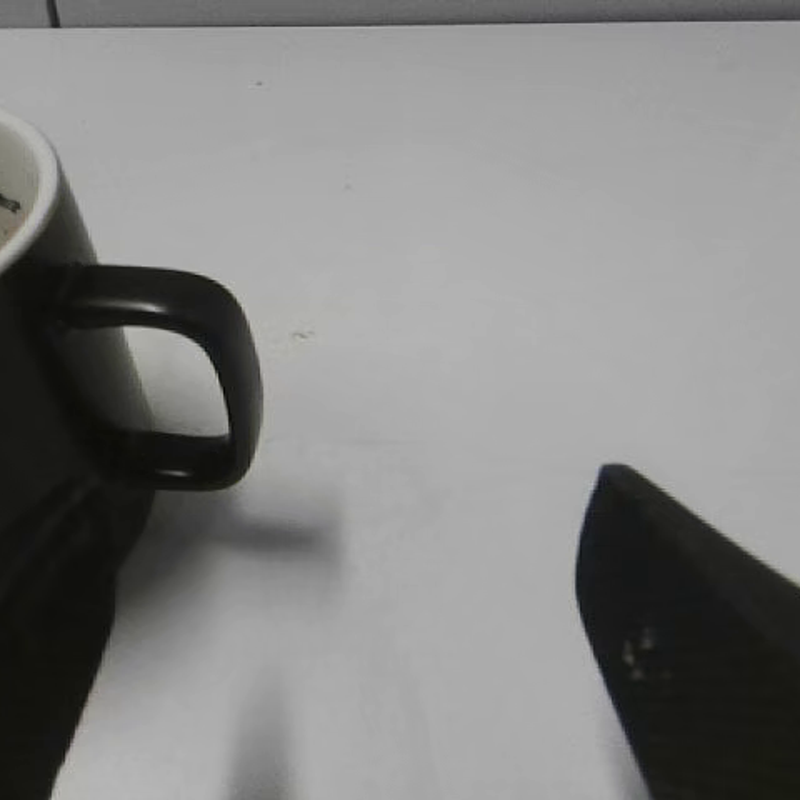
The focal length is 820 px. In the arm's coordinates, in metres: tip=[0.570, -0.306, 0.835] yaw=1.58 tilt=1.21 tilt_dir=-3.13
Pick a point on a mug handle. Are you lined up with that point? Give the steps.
Mug handle: at (185, 304)
Where the gripper would land if lowered straight down: (349, 714)
Error right in the image ~ -0.029 m
Error up in the image ~ 0.041 m
Image right, in the arm's axes = (cos(yaw), sin(yaw)) = (cos(1.58), sin(1.58)) = (-0.009, 1.000)
Image up, in the arm's axes = (-sin(yaw), cos(yaw)) = (-1.000, -0.009)
Move = error right * image right + error up * image up = -0.029 * (-0.009, 1.000) + 0.041 * (-1.000, -0.009) = (-0.041, -0.029) m
Target = tip + move = (0.570, -0.306) + (-0.041, -0.029) = (0.529, -0.335) m
Length of the move = sqrt((-0.041)**2 + (-0.029)**2) = 0.050 m
Lined up (within 0.02 m)? 0.050 >= 0.02, so no
